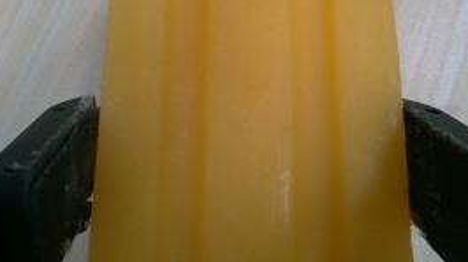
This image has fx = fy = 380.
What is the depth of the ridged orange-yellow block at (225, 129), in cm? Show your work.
Real span ≈ 6.0 cm
Edges: (99, 129), (402, 129)
Apparent span = 402 - 99 = 303 px
Depth = focal length · real span / apparent span = 380 · 6.0 / 303 = 7.5 cm
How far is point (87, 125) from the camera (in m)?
0.084
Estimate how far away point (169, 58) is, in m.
0.093
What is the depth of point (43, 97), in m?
0.123
